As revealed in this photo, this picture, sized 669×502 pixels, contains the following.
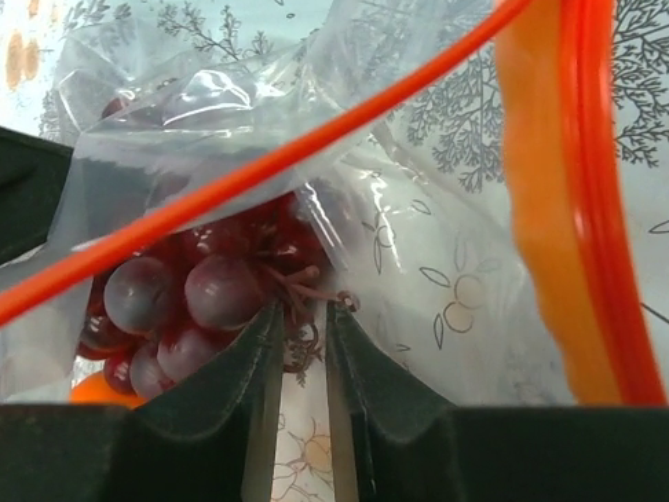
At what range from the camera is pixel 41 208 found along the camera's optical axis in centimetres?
18.0

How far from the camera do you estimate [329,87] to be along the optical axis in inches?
7.02

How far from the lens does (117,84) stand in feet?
0.927

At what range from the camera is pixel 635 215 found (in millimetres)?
119

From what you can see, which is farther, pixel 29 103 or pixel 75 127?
pixel 29 103

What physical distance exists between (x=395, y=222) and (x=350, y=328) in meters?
0.051

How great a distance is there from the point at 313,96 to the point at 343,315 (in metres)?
0.086

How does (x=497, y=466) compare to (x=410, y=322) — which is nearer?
(x=497, y=466)

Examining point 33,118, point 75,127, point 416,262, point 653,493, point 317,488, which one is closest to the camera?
point 653,493

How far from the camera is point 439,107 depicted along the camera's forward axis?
15.1 cm

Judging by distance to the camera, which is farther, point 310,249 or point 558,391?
point 310,249

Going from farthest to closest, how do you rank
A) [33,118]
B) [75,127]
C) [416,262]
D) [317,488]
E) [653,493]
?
1. [33,118]
2. [75,127]
3. [317,488]
4. [416,262]
5. [653,493]

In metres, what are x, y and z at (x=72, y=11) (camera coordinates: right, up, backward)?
(-0.162, 0.148, -0.323)

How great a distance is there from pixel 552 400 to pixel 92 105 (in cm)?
28.5

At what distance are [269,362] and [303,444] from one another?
0.099m

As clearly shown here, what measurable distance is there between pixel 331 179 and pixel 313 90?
3.3 cm

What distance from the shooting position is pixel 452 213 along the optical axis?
0.489 ft

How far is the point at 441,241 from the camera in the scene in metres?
0.152

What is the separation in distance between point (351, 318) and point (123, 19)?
0.762 ft

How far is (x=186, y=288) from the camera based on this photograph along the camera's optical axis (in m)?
0.144

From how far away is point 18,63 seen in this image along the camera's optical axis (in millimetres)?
397

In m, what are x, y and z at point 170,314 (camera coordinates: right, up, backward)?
(-0.045, -0.017, -0.147)

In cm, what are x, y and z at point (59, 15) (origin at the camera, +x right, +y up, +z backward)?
(-17.7, 15.2, -33.7)
